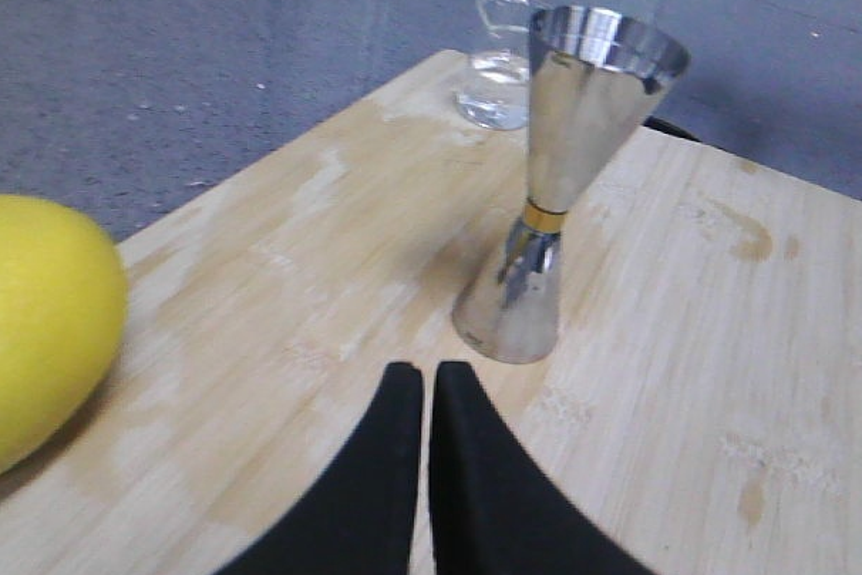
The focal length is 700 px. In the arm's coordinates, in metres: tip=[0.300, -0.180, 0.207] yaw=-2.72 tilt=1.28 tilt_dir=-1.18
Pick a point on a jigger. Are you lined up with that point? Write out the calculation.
Jigger: pixel (556, 198)
Going straight down, the gripper lands: below the picture
Offset right in the picture ~ 0.046 m
Offset up in the picture ~ 0.107 m
Picture right, in the arm's axes = (cos(yaw), sin(yaw)) = (cos(-2.72), sin(-2.72)) = (-0.912, -0.409)
Picture up, in the arm's axes = (-sin(yaw), cos(yaw)) = (0.409, -0.912)
Move = offset right * picture right + offset up * picture up = 0.046 * (-0.912, -0.409) + 0.107 * (0.409, -0.912) = (0.002, -0.116) m
Target = tip + move = (0.300, -0.180) + (0.002, -0.116) = (0.302, -0.296) m
Length of the move = sqrt(0.002**2 + (-0.116)**2) = 0.116 m
Lined up (within 0.02 m)? 0.116 >= 0.02, so no
